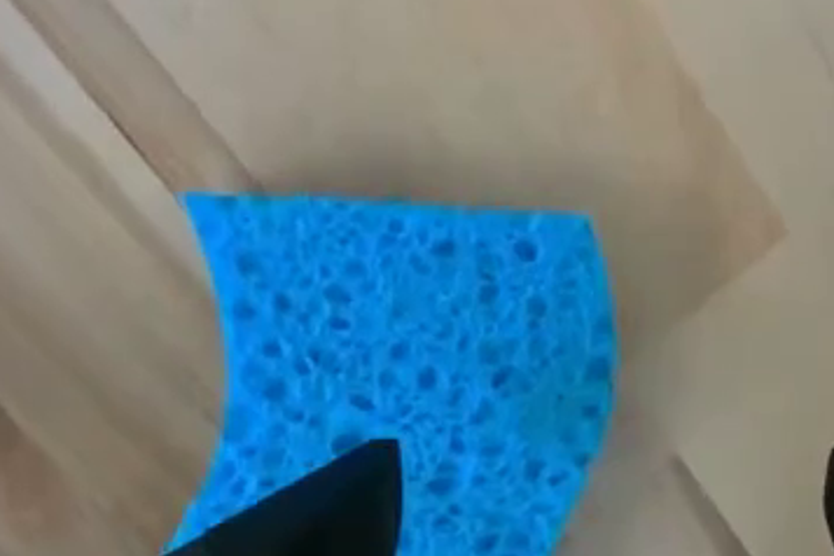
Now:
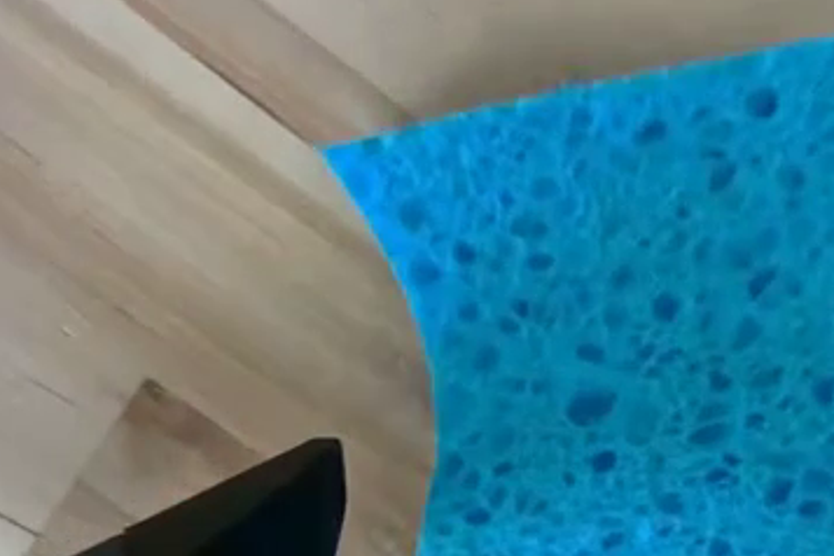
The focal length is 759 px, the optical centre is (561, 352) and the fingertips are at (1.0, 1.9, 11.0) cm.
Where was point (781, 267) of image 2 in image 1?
[518, 368]
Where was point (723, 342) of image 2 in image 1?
[465, 415]
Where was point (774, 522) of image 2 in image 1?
out of view
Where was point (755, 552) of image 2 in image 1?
out of view
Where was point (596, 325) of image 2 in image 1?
[371, 382]
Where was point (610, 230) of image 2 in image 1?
[398, 311]
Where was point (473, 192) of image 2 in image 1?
[299, 258]
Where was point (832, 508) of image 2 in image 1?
out of view
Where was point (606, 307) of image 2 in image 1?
[382, 369]
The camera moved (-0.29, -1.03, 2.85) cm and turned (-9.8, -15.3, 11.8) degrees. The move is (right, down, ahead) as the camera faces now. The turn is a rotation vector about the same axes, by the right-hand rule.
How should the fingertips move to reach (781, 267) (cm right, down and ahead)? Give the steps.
In image 1: (518, 368)
Lens distortion: small
Corrected for the turn = (518, 368) rotated by (9.8, 15.3, -11.8) degrees = (713, 224)
Shift in x = 713 − 781 = -68 px
Pixels from centre = 713 − 561 = 152 px
Depth = (focal length × move right − pixels from centre × move ahead) / shift = (759 × (-0.29) − 152 × 2.85) / (-68) = (-220.11 − 433.2) / (-68) = -653.31 / (-68) = 9.6 cm
Right of the camera = (x − centre x) × depth / focal length = (781 − 561) × 9.6 / 759 = 2.8 cm
Down from the camera = (y − centre y) × depth / focal length = (267 − 352) × 9.6 / 759 = -1.1 cm
From the fingertips = (right, down, depth) − fingertips = (2.8, -1.1, 9.6) − (1.0, 1.9, 11.0) = (1.8, -3.0, -1.4) cm
Would closing now pinch that exact spot? no
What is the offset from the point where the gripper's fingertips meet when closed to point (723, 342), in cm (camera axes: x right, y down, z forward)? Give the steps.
In image 1: (465, 415)
Lens distortion: small
Corrected for the turn = (465, 415) rotated by (9.8, 15.3, -11.8) degrees = (669, 282)
Shift in y = 282 − 342 = -60 px
Pixels from centre = 282 − 352 = -70 px
Depth = (focal length × move down − pixels from centre × move ahead) / shift = (759 × (-1.03) − (-70) × 2.85) / (-60) = (-781.77 − (-199.5)) / (-60) = -582.27 / (-60) = 9.7 cm
Right of the camera = (x − centre x) × depth / focal length = (723 − 561) × 9.7 / 759 = 2.1 cm
Down from the camera = (y − centre y) × depth / focal length = (342 − 352) × 9.7 / 759 = -0.1 cm
From the fingertips = (right, down, depth) − fingertips = (2.1, -0.1, 9.7) − (1.0, 1.9, 11.0) = (1.1, -2.0, -1.3) cm
Would closing now pinch that exact spot? no
